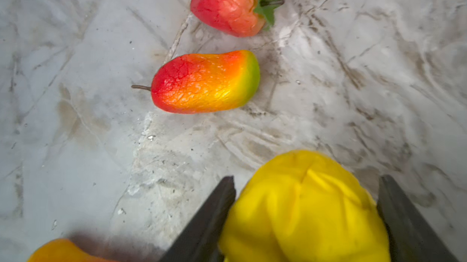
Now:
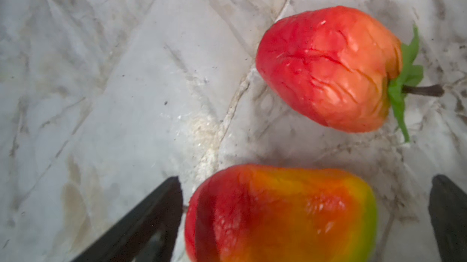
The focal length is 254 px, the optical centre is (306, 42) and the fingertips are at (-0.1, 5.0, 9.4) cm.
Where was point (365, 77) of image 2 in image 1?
out of view
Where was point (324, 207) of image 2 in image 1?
[227, 59]
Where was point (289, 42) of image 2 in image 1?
out of view
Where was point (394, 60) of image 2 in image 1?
out of view
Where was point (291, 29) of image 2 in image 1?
out of view
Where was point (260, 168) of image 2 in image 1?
[193, 54]
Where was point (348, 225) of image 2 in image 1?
[239, 65]
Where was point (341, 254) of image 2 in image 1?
[236, 78]
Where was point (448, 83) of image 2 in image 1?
[304, 12]
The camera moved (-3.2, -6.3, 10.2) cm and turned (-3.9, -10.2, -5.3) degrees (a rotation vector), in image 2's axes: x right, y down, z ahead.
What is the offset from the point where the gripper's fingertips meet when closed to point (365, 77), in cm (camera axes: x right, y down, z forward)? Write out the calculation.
In image 1: out of view, so can't triangulate
Depth ~ 9.6 cm
Right of the camera = (x - centre x) * depth / focal length = (365 - 306) * 9.6 / 254 = 2.2 cm
Down from the camera = (y - centre y) * depth / focal length = (77 - 42) * 9.6 / 254 = 1.3 cm
Offset = (right, down, depth) - fingertips = (2.2, 1.3, 9.6) - (-0.1, 5.0, 9.4) = (2.3, -3.7, 0.2) cm
Would the fingertips close on that exact spot? no
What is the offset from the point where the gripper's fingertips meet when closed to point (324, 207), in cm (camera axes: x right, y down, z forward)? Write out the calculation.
In image 1: (227, 59)
Lens distortion: small
With the camera's turn undone = (227, 59) rotated by (3.9, 10.2, 5.3) degrees = (274, 36)
Parallax in y = 36 - 207 = -171 px
Pixels from centre = 36 - 42 = -6 px
Depth = (focal length * move down - pixels from centre * move ahead) / parallax = (254 * (-6.3) - (-6) * 10.2) / (-171) = (-1600.2 - (-61.2)) / (-171) = -1539 / (-171) = 9.0 cm
Right of the camera ~ 0.7 cm
Down from the camera ~ 5.5 cm
Offset = (right, down, depth) - fingertips = (0.7, 5.5, 9.0) - (-0.1, 5.0, 9.4) = (0.8, 0.5, -0.4) cm
Would the fingertips close on that exact spot? yes
